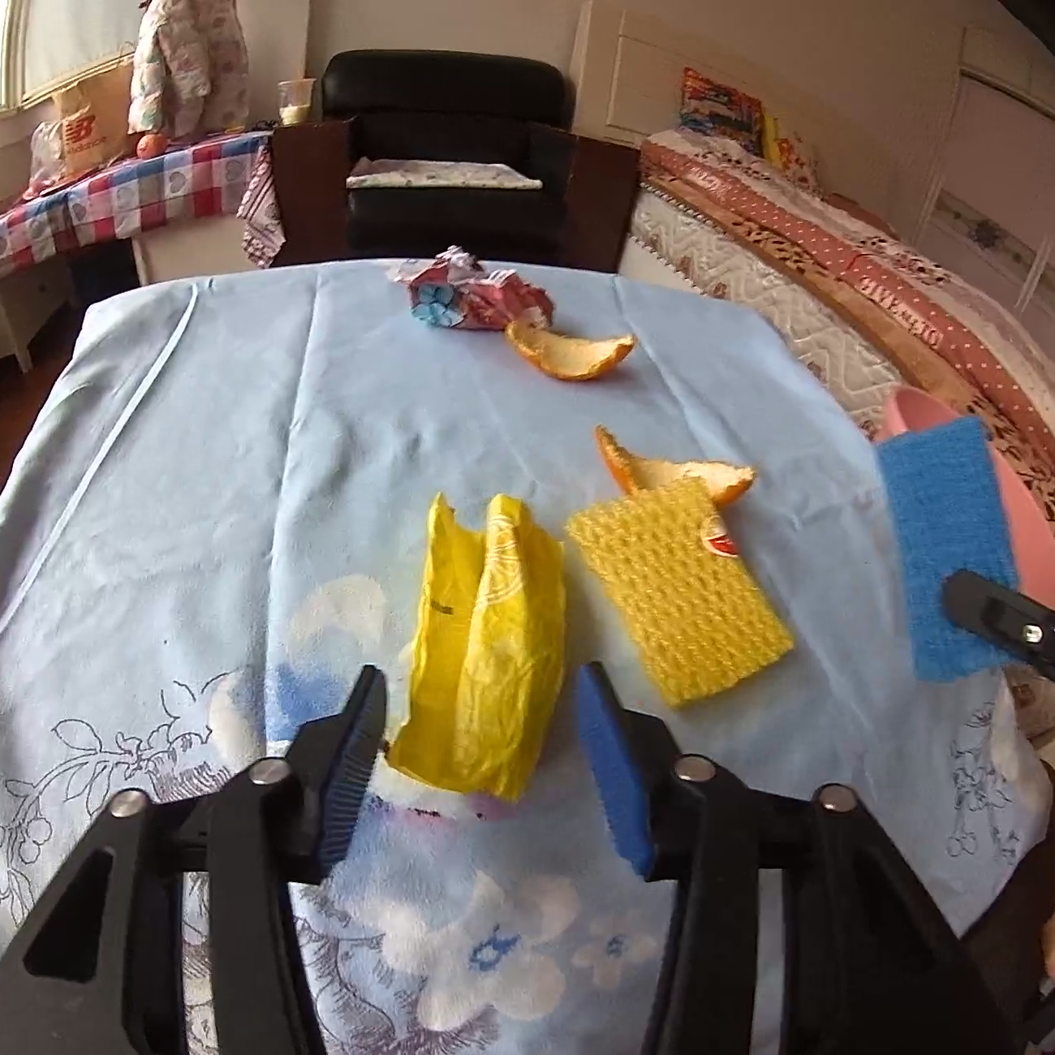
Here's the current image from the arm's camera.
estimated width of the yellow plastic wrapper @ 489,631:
4 cm
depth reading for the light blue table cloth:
16 cm
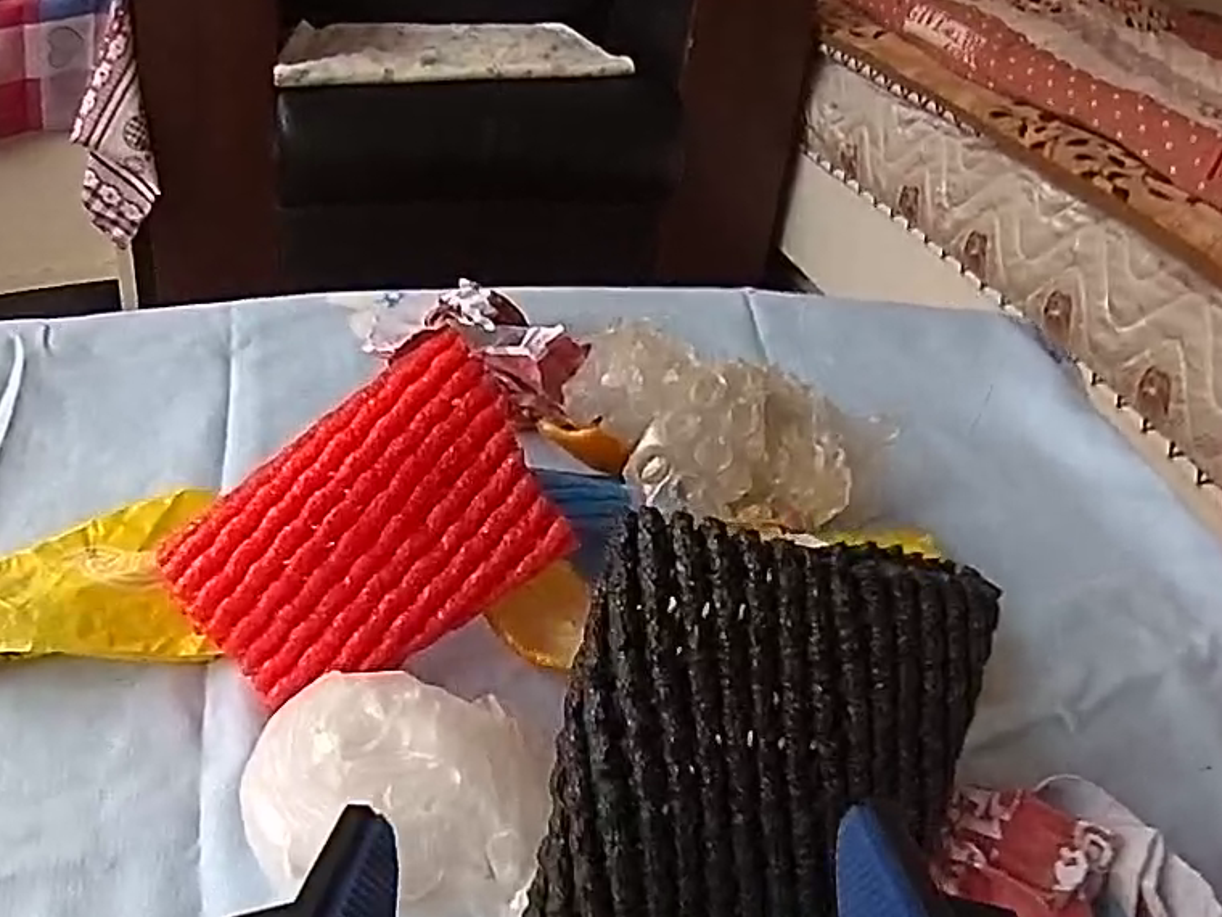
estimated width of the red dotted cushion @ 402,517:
6 cm
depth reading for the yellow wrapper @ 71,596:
23 cm
